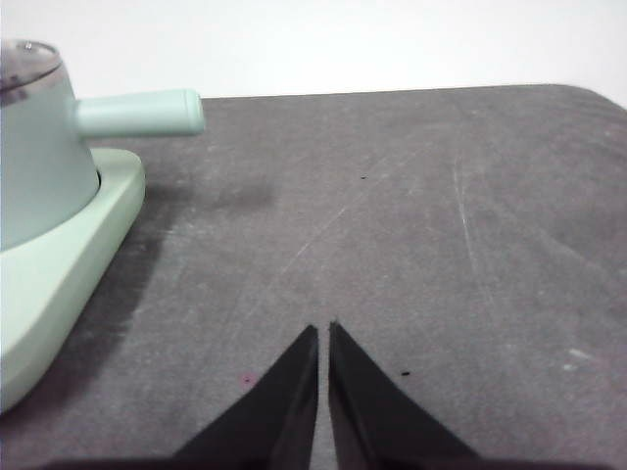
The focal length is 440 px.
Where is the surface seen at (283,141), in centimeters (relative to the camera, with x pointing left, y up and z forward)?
(4.6, 11.3, 54.0)

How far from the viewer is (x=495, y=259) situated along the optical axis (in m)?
0.34

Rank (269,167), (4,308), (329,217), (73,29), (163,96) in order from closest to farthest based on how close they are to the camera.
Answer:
(4,308) → (163,96) → (329,217) → (269,167) → (73,29)

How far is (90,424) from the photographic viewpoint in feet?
0.76

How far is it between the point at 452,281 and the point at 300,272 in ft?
0.36

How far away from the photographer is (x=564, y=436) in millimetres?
219

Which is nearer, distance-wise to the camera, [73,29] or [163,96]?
[163,96]

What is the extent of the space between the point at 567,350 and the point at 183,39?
2.044 ft

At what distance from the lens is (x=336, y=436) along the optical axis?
0.11 m

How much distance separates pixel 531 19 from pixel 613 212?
0.39 m

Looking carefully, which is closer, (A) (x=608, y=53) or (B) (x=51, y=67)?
(B) (x=51, y=67)

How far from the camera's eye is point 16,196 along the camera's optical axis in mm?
259

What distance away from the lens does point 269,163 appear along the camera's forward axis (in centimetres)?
49.2

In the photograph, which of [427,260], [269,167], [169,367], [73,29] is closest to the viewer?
[169,367]

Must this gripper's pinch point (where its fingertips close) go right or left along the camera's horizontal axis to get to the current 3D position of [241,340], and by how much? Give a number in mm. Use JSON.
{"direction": "left", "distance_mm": 51}

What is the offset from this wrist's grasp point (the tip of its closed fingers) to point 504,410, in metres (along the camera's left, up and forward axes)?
(-0.094, -0.063, 0.109)

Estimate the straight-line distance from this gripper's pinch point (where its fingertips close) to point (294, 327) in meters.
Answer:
0.17

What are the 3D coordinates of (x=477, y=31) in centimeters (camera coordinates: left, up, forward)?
(-22.9, 29.6, 65.1)

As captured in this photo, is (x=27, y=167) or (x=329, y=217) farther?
(x=329, y=217)

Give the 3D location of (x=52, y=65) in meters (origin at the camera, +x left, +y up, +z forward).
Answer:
(0.165, 0.104, 0.271)

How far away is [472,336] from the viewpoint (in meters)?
0.28

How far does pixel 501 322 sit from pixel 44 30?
70.8 cm

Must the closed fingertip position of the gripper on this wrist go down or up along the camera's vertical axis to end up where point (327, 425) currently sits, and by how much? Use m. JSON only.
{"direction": "down", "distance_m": 0.069}

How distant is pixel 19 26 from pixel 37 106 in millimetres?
506

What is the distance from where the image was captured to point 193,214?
402 millimetres

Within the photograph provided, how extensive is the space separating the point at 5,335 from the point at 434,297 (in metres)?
0.25

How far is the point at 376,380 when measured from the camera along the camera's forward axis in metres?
0.09
